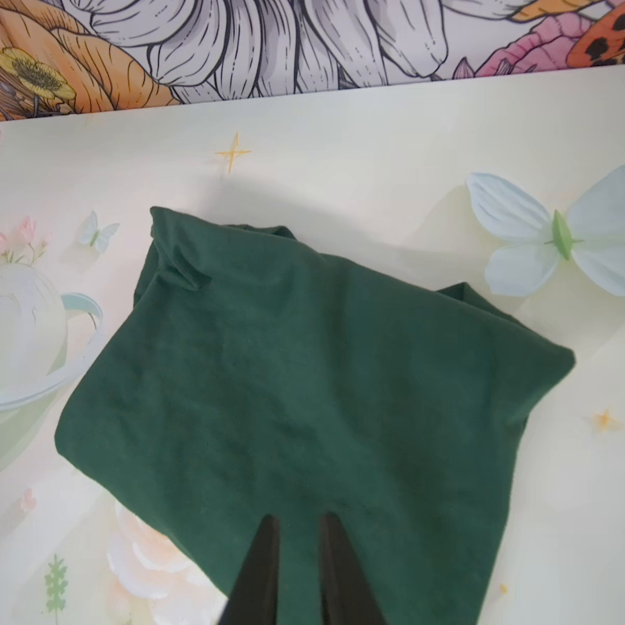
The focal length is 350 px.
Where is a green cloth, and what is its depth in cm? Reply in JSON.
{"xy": [292, 387], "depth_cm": 23.1}
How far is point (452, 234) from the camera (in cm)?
24.3
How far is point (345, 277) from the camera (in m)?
0.23
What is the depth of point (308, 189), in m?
0.28
